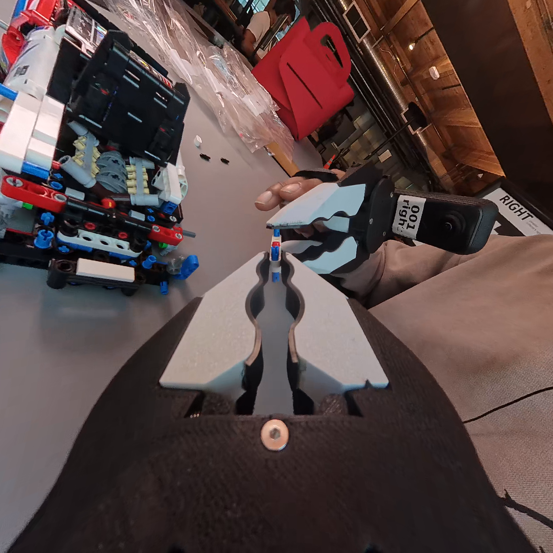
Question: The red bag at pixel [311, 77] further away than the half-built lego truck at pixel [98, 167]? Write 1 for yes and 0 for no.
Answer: 1

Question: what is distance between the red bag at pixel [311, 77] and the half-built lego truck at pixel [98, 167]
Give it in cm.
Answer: The distance from the red bag at pixel [311, 77] to the half-built lego truck at pixel [98, 167] is 95.7 centimetres.

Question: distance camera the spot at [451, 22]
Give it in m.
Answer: In camera coordinates, the spot at [451, 22] has a depth of 2.981 metres.

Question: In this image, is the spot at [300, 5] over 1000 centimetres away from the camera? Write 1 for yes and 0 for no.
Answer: 0

